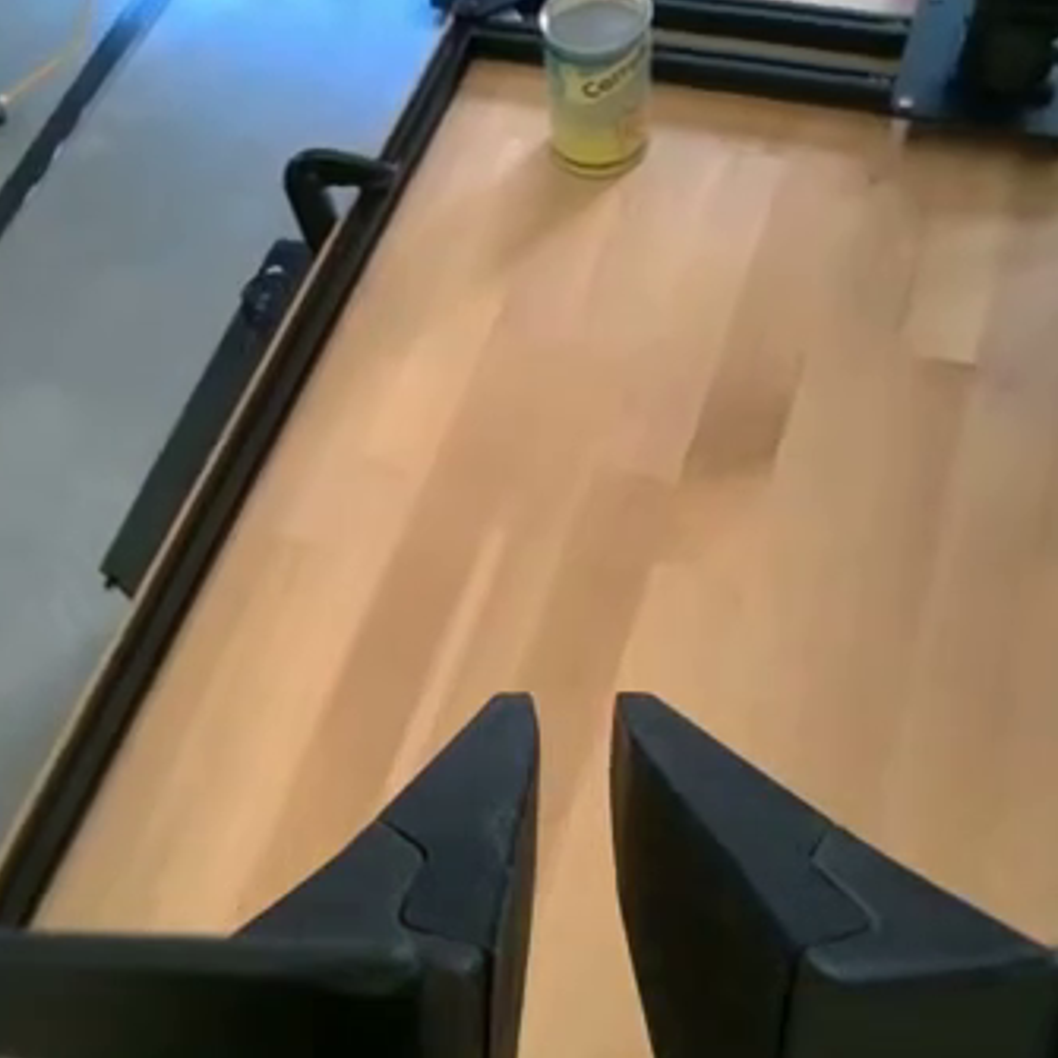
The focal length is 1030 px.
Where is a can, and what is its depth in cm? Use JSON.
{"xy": [607, 121], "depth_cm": 65.3}
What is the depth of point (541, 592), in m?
0.563
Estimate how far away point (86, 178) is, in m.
1.989
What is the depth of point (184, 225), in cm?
189.1
